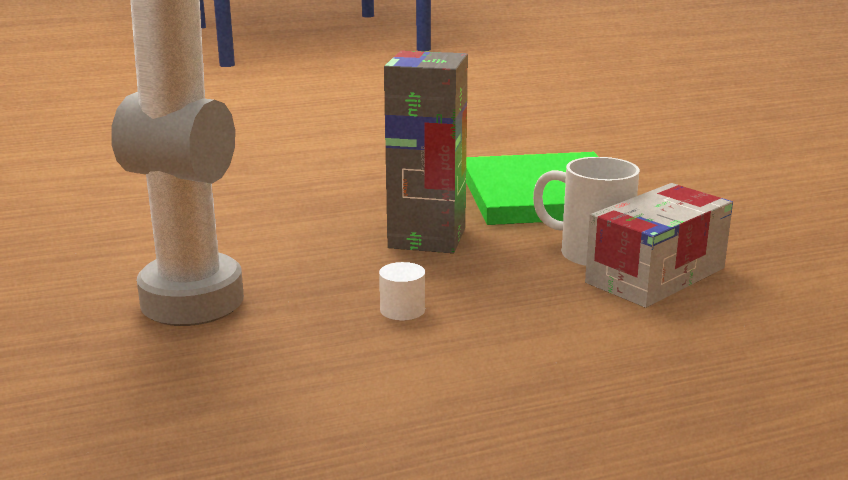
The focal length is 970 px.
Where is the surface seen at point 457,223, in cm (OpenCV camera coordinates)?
(3.4, -1.7, 99.7)

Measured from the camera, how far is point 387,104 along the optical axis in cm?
94.4

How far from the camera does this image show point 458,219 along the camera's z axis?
3.287 feet

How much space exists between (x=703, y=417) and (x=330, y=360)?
0.296 metres

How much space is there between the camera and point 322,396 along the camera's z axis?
0.746m

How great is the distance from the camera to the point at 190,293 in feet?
2.748

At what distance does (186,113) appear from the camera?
0.790m

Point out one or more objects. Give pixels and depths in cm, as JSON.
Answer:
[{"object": "mug", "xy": [586, 197], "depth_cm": 93.8}, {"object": "box", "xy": [657, 243], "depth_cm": 86.0}]

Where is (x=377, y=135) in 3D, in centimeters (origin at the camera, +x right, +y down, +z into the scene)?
(-6.6, -14.7, 136.9)

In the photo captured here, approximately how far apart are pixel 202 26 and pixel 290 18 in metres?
0.209

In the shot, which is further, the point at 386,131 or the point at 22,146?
the point at 22,146

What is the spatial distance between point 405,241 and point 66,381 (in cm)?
36.7

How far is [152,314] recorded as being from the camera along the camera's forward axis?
2.795ft

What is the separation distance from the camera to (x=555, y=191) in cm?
109.7

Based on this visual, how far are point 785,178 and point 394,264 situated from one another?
580 millimetres

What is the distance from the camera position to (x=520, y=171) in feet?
3.807

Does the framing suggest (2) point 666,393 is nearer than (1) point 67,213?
Yes

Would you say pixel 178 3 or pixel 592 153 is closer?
pixel 178 3
